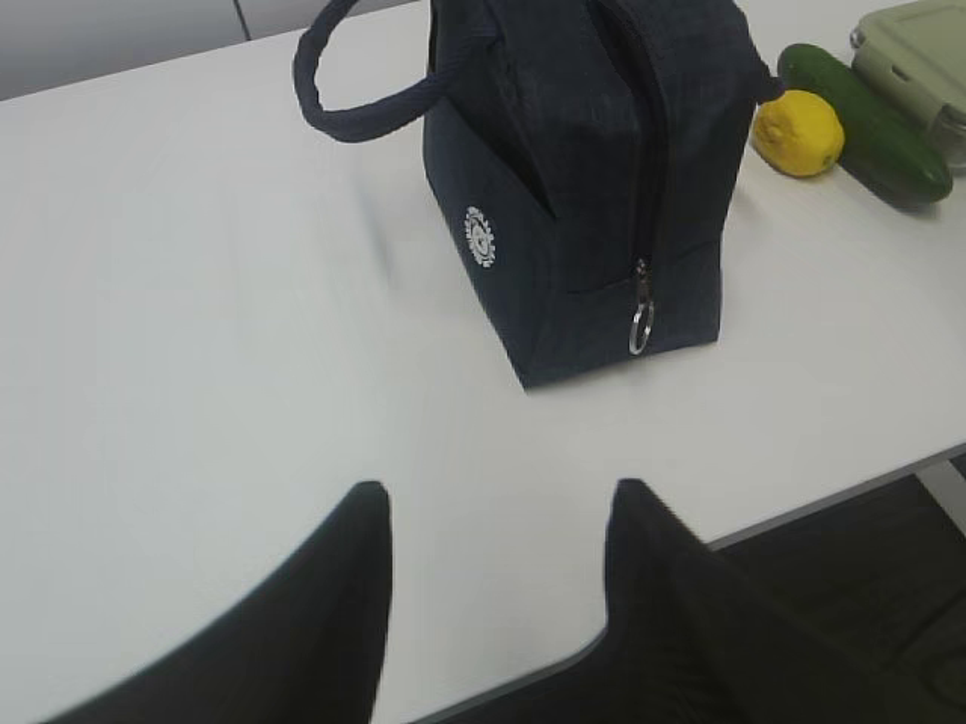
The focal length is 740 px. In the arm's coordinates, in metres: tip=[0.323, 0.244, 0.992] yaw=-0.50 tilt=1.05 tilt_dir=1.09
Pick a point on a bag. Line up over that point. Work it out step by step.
Bag: pixel (596, 166)
Where the gripper would land: below the image
Error right in the image ≈ 0.040 m
Error up in the image ≈ 0.202 m
Image right, in the arm's axes = (cos(yaw), sin(yaw)) = (cos(-0.50), sin(-0.50)) = (0.878, -0.479)
Image up, in the arm's axes = (-sin(yaw), cos(yaw)) = (0.479, 0.878)
Move = error right * image right + error up * image up = 0.040 * (0.878, -0.479) + 0.202 * (0.479, 0.878) = (0.132, 0.158) m
Target = tip + move = (0.323, 0.244) + (0.132, 0.158) = (0.455, 0.402) m
Length of the move = sqrt(0.132^2 + 0.158^2) = 0.206 m
Lined up before moving (within 0.02 m)? 0.206 >= 0.02, so no
